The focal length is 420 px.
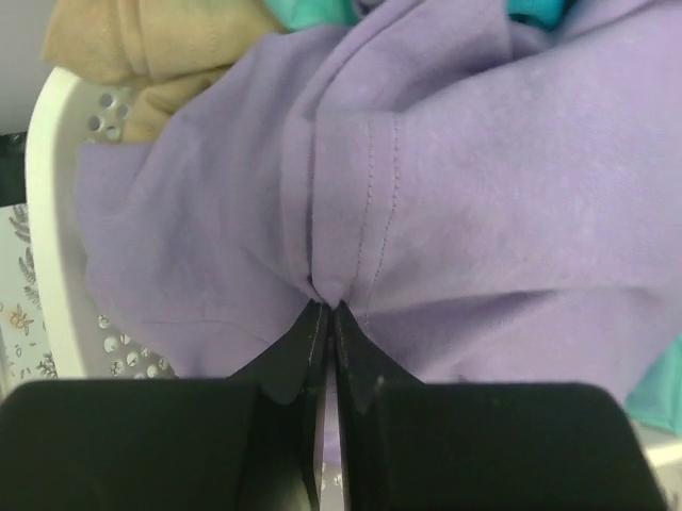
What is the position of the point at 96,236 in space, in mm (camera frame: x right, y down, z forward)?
(-89, -8, 156)

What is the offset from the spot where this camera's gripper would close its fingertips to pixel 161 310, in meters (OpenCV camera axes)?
(-0.063, 0.001, 0.008)

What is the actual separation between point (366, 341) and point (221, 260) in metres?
0.069

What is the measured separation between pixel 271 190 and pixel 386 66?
0.052 metres

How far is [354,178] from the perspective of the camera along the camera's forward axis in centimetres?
11.6

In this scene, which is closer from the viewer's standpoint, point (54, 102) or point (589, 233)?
point (589, 233)

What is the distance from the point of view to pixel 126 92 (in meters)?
0.194

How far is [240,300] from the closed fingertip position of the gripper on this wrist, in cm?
3.2

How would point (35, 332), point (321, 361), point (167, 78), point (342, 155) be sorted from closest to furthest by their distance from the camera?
1. point (321, 361)
2. point (342, 155)
3. point (167, 78)
4. point (35, 332)

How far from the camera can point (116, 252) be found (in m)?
0.155

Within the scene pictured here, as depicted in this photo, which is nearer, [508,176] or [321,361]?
[321,361]

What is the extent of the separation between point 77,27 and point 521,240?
172mm

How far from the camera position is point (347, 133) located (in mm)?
114

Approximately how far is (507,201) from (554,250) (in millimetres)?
21

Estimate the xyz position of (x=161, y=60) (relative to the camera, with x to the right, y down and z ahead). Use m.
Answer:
(-0.063, -0.073, 0.151)

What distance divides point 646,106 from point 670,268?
52 mm

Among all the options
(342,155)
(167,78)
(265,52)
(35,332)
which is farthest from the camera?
(35,332)

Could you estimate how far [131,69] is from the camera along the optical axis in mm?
161

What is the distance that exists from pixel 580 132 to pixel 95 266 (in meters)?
0.170

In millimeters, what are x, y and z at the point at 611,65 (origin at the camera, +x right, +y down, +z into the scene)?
(78, -55, 116)

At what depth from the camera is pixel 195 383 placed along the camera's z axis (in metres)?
0.034

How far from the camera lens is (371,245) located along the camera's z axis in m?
0.121

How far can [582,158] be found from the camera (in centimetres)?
11.8

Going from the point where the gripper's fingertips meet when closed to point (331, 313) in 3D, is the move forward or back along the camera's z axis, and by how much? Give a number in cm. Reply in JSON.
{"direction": "back", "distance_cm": 2.2}

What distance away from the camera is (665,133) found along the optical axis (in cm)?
12.0

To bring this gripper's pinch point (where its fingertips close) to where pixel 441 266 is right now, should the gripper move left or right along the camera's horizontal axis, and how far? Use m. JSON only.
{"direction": "right", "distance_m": 0.034}
